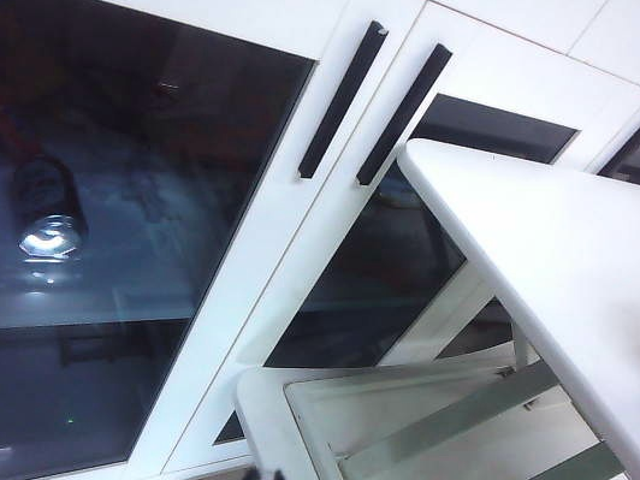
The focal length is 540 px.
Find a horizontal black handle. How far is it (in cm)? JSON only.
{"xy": [439, 58], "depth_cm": 47.0}
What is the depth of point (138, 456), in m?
0.868
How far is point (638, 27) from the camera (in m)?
0.556
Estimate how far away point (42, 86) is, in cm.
38.6
